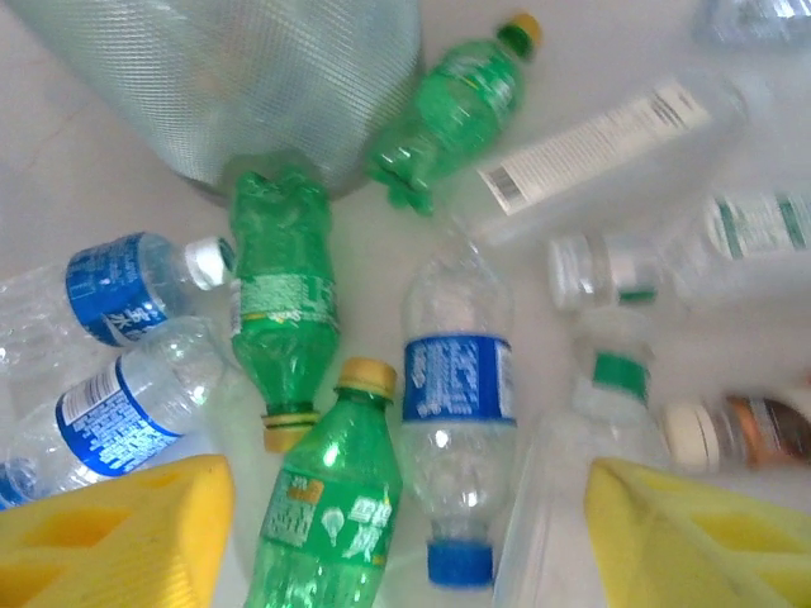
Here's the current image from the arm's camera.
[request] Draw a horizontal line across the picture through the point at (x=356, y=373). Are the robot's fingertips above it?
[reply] No.
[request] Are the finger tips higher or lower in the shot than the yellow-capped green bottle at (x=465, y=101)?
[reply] The finger tips are lower in the shot.
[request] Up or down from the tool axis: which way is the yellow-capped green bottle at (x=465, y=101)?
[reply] Go up.
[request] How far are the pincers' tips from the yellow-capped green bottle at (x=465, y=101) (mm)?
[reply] 265 mm away.
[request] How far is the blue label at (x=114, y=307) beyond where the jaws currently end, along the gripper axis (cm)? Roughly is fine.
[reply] That'd be 18 cm.
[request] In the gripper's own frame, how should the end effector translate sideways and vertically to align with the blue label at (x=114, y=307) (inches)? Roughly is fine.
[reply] The gripper should go 7 in to the left and 2 in down.
